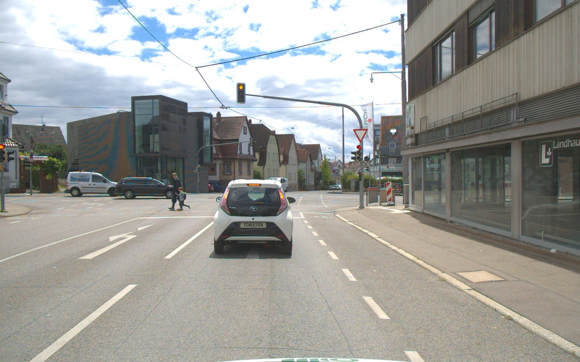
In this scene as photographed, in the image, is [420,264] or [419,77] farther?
[419,77]

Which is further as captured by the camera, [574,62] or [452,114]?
[452,114]

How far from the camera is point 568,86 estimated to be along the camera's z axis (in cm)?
915

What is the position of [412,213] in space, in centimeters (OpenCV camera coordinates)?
(484, 137, 2001)

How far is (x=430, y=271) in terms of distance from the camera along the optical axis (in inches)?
331

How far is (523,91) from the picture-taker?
10.9m

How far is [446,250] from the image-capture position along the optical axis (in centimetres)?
1031

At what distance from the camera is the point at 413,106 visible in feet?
65.5

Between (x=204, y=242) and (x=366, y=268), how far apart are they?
15.4ft

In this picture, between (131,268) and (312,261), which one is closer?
(131,268)

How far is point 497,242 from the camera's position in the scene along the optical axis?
11.1 m

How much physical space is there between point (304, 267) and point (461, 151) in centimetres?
957

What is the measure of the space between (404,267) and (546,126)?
12.9ft

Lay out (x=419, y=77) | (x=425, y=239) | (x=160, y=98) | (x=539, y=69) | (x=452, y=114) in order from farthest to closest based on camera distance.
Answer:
(x=160, y=98), (x=419, y=77), (x=452, y=114), (x=425, y=239), (x=539, y=69)

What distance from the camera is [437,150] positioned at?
16799mm

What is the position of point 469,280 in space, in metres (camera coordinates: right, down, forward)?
(2.69, 1.50, 7.49)

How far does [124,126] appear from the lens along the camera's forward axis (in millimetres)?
53054

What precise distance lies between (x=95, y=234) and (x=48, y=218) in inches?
339

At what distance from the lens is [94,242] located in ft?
38.7

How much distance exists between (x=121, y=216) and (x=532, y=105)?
55.1 ft

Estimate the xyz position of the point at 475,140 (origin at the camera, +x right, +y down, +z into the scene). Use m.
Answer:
(4.88, -0.97, 13.18)

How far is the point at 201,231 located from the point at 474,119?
848cm

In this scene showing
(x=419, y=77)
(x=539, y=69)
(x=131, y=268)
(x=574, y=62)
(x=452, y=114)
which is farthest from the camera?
(x=419, y=77)
